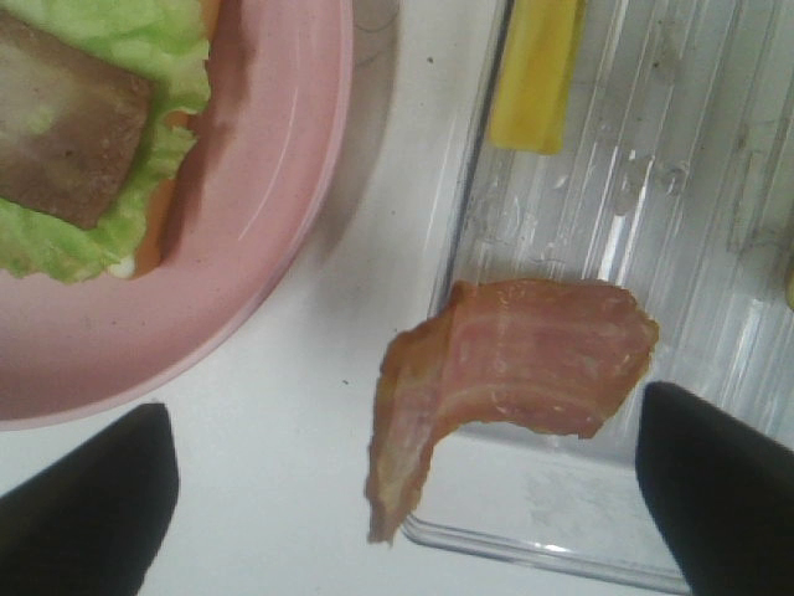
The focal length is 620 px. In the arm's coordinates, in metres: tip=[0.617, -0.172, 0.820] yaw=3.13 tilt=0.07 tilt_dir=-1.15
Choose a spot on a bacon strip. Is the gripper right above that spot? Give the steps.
Bacon strip: pixel (539, 354)
Spot straight below the gripper: (397, 436)
Offset right in the image ≈ 0.041 m
Offset up in the image ≈ -0.011 m (as if seen from straight overhead; perspective puts the point's pixel above the landing spot)
Image right, in the arm's axes = (cos(yaw), sin(yaw)) = (cos(3.13), sin(3.13)) = (-1.000, 0.012)
Image up, in the arm's axes = (-sin(yaw), cos(yaw)) = (-0.012, -1.000)
Move = offset right * image right + offset up * image up = 0.041 * (-1.000, 0.012) + (-0.011) * (-0.012, -1.000) = (-0.041, 0.011) m
Target = tip + move = (0.617, -0.172) + (-0.041, 0.011) = (0.576, -0.161) m
Distance to move = sqrt((-0.041)^2 + 0.011^2) = 0.042 m
Lined up (within 0.02 m)? 0.042 >= 0.02, so no
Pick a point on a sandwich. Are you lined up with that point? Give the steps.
Sandwich: pixel (106, 80)
Spot straight below the gripper: (397, 436)
Offset right in the image ≈ -0.074 m
Offset up in the image ≈ 0.064 m
Image right, in the arm's axes = (cos(yaw), sin(yaw)) = (cos(3.13), sin(3.13)) = (-1.000, 0.012)
Image up, in the arm's axes = (-sin(yaw), cos(yaw)) = (-0.012, -1.000)
Move = offset right * image right + offset up * image up = -0.074 * (-1.000, 0.012) + 0.064 * (-0.012, -1.000) = (0.073, -0.065) m
Target = tip + move = (0.617, -0.172) + (0.073, -0.065) = (0.690, -0.237) m
Distance to move = sqrt(0.073^2 + (-0.065)^2) = 0.098 m
Lined up (within 0.02 m)? 0.098 >= 0.02, so no
